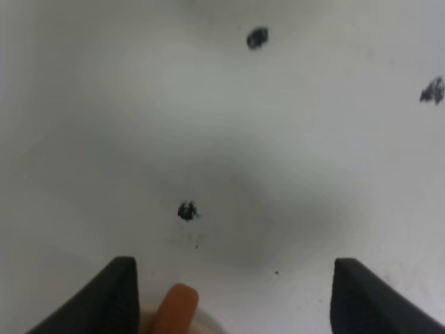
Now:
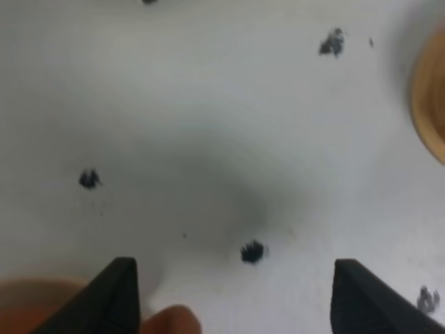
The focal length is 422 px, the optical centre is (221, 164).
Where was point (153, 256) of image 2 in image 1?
[244, 291]
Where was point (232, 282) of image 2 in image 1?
[323, 324]
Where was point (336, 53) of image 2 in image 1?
[437, 101]
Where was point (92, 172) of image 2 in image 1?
[190, 204]
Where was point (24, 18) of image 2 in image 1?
[138, 60]
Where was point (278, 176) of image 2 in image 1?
[374, 220]
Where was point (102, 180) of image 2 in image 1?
[199, 213]
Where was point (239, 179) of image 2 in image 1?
[334, 220]
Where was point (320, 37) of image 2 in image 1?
[422, 87]
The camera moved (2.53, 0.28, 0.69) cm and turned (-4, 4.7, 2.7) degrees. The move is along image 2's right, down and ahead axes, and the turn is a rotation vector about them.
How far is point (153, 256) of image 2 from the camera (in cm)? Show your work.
In image 1: (244, 291)
Lens distortion: small
Corrected for the turn = (244, 291) rotated by (4, -4.7, -2.7) degrees = (214, 259)
Disparity in x = 214 - 153 = 61 px
Pixels from centre = 214 - 221 = -7 px
Depth = (focal length · move right - pixels from centre · move ahead) / disparity = (422 · 2.53 - (-7) · 0.69) / 61 = (1067.66 - (-4.83)) / 61 = 1072.49 / 61 = 17.6 cm
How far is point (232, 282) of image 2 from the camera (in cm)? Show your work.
In image 1: (323, 324)
Lens distortion: small
Corrected for the turn = (323, 324) rotated by (4, -4.7, -2.7) degrees = (292, 285)
Disparity in x = 292 - 232 = 60 px
Pixels from centre = 292 - 221 = 71 px
Depth = (focal length · move right - pixels from centre · move ahead) / disparity = (422 · 2.53 - 71 · 0.69) / 60 = (1067.66 - 48.99) / 60 = 1018.67 / 60 = 17.0 cm
